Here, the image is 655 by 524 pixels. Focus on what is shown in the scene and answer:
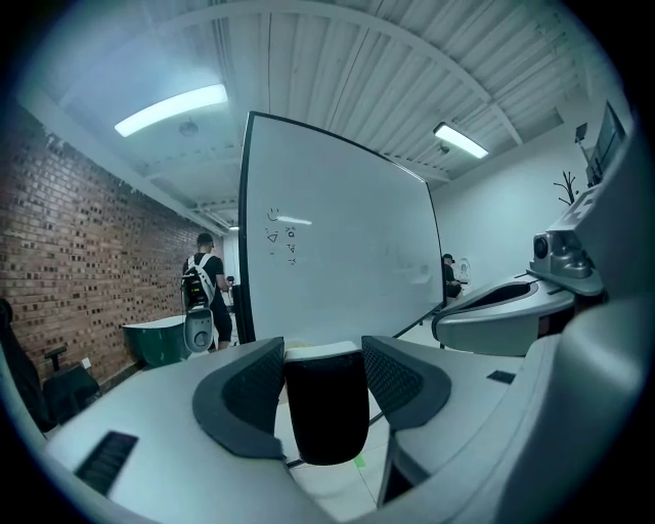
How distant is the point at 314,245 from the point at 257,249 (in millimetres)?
162

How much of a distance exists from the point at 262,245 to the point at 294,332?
0.810 ft

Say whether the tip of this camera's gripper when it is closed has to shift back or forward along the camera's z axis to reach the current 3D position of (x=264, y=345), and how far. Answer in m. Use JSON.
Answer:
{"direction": "back", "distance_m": 0.031}

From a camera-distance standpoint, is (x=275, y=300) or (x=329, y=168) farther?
(x=329, y=168)

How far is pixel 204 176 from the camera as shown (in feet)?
6.95

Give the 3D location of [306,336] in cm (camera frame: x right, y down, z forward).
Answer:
(-5.6, 21.3, 41.0)

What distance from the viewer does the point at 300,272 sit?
0.42m

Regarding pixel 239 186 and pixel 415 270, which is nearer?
pixel 239 186

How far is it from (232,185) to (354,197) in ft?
10.53

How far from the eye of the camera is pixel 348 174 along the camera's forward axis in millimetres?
555

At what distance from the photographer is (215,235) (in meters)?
3.69

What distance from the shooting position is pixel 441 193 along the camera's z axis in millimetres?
3049

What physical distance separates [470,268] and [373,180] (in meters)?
3.39

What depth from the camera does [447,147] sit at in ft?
5.20

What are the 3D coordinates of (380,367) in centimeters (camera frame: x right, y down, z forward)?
(2.9, 5.7, 7.1)

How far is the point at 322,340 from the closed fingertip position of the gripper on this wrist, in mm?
374

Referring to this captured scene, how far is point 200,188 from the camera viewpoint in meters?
2.39

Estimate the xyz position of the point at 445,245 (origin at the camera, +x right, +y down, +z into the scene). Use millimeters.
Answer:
(2730, -367, 3020)

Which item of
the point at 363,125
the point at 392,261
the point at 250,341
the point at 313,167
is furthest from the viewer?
the point at 363,125

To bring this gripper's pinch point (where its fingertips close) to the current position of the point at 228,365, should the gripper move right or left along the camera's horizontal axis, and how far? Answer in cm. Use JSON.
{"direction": "left", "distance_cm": 4.6}

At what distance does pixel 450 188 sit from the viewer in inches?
111.52

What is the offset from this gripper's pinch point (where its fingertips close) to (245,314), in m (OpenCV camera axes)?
(-0.203, 0.076, 0.225)

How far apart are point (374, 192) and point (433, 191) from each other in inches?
152.44

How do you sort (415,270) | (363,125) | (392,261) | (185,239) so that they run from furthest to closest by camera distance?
1. (185,239)
2. (363,125)
3. (415,270)
4. (392,261)

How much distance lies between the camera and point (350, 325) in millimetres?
490

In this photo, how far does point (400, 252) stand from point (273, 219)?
0.56 metres

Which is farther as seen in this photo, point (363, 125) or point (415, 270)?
point (363, 125)
